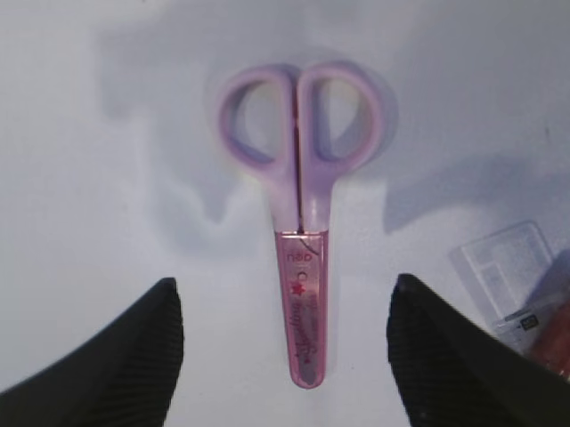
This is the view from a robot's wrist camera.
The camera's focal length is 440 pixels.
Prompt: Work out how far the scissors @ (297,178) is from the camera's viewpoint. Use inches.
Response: ~5.7 in.

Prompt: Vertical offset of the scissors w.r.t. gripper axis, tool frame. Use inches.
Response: 0.7 in up.

